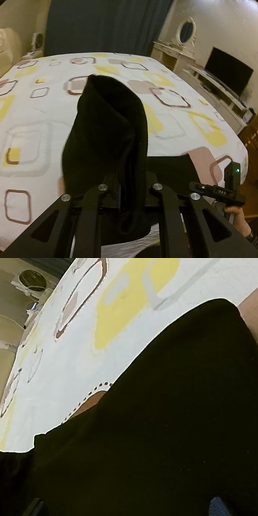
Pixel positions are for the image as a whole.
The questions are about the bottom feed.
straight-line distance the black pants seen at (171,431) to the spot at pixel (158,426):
0.4 in
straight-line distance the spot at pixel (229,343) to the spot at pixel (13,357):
69.6 in
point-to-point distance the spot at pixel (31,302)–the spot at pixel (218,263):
113.1 in
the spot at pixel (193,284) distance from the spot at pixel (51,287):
113.4 in
